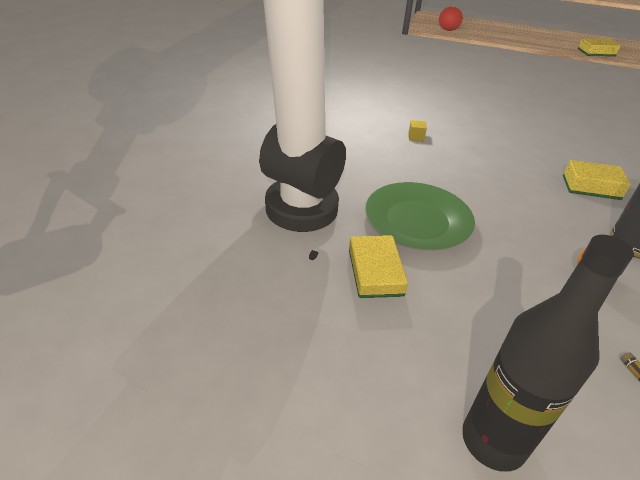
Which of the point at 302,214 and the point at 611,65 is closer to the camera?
the point at 302,214

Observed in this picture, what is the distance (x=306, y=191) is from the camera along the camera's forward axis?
77.0 centimetres

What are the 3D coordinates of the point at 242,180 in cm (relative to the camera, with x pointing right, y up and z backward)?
(-15.2, 11.7, -92.7)

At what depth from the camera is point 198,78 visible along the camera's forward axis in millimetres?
1285

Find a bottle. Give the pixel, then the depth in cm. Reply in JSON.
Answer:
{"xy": [543, 362], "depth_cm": 40.5}

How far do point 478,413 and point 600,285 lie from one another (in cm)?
21.5

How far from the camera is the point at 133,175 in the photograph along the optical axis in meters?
0.922

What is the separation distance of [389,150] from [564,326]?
707 millimetres

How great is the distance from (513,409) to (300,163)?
1.500ft

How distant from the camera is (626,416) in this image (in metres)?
0.582

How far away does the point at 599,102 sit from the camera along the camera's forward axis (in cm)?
129.5

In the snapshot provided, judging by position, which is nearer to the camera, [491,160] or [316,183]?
[316,183]

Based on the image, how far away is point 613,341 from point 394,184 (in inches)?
17.40

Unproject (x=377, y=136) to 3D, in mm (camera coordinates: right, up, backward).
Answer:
(133, 239, -1088)

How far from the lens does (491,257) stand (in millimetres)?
792

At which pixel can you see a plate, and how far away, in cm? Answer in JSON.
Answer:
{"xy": [420, 215], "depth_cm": 86.3}

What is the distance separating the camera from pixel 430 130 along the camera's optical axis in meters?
1.123

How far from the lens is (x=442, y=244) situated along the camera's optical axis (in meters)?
0.788

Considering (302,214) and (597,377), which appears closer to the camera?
(597,377)
